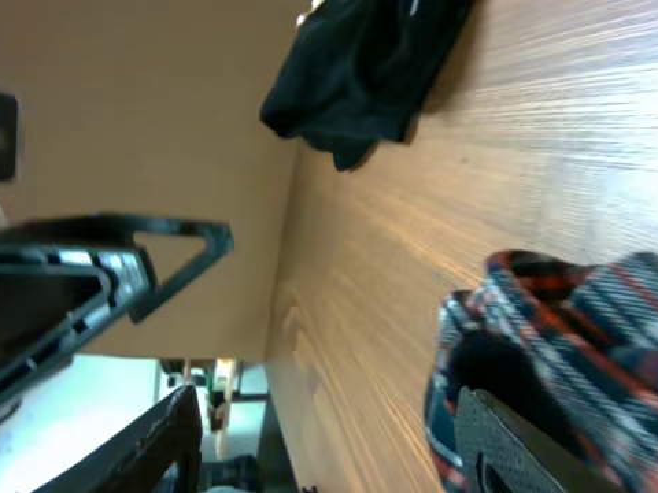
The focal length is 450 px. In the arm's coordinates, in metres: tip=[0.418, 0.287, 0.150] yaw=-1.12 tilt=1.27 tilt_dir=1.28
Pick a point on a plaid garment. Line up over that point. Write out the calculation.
Plaid garment: at (607, 323)
Where the gripper would land: (578, 401)
Offset right in the picture: about 0.001 m
Offset up in the picture: about 0.022 m
Picture right, in the arm's axes = (cos(yaw), sin(yaw)) = (cos(-1.12), sin(-1.12)) = (0.436, -0.900)
Picture up, in the arm's axes = (-sin(yaw), cos(yaw)) = (0.900, 0.436)
Move = offset right * picture right + offset up * picture up = 0.001 * (0.436, -0.900) + 0.022 * (0.900, 0.436) = (0.020, 0.009) m
Target = tip + move = (0.418, 0.287) + (0.020, 0.009) = (0.438, 0.296) m
Distance to move = sqrt(0.020^2 + 0.009^2) = 0.022 m
Lined up before the move (within 0.02 m)? 0.022 >= 0.02, so no
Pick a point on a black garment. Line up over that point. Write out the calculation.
Black garment: at (373, 45)
Where the gripper would land: (578, 401)
Offset right in the picture: about -0.180 m
Offset up in the picture: about 0.265 m
Picture right, in the arm's axes = (cos(yaw), sin(yaw)) = (cos(-1.12), sin(-1.12)) = (0.436, -0.900)
Picture up, in the arm's axes = (-sin(yaw), cos(yaw)) = (0.900, 0.436)
Move = offset right * picture right + offset up * picture up = -0.180 * (0.436, -0.900) + 0.265 * (0.900, 0.436) = (0.160, 0.278) m
Target = tip + move = (0.418, 0.287) + (0.160, 0.278) = (0.578, 0.565) m
Distance to move = sqrt(0.160^2 + 0.278^2) = 0.321 m
Lined up before the move (within 0.02 m)? 0.321 >= 0.02, so no
